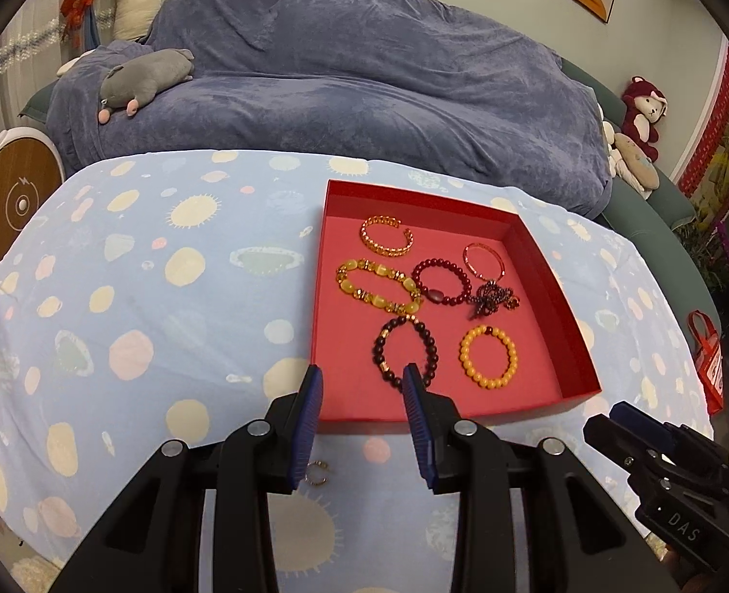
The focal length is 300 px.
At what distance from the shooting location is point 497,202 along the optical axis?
0.431 meters

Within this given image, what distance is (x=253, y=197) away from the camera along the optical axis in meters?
0.335

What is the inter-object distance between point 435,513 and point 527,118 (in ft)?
4.449

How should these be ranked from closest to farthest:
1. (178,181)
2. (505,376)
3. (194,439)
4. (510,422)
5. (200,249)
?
(194,439), (510,422), (505,376), (200,249), (178,181)

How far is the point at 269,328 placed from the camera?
0.766ft

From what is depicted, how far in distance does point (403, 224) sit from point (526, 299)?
170mm

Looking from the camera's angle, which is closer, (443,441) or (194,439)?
(443,441)

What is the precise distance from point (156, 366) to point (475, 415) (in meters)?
0.237

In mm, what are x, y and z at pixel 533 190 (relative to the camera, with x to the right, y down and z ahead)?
(598, -372, 885)

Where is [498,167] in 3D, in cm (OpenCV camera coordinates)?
(43.6, -41.7, 83.1)

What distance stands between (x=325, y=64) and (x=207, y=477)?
126.4cm

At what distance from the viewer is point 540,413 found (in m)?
0.199

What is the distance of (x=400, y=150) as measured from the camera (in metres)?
0.792

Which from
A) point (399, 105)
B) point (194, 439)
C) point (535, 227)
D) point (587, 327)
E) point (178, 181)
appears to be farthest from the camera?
point (399, 105)

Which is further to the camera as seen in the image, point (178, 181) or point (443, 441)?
point (178, 181)

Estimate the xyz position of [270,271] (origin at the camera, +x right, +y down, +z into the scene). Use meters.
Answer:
(-0.088, -0.024, 0.270)

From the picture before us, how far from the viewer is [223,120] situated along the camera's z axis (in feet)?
2.217

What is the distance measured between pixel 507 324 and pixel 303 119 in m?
0.749

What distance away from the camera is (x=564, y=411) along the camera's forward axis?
21.6 cm

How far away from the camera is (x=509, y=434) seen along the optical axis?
0.209 meters

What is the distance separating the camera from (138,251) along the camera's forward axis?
25.3 cm

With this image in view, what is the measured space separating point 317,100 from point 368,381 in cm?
83.5

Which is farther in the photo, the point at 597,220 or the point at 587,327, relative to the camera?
the point at 597,220
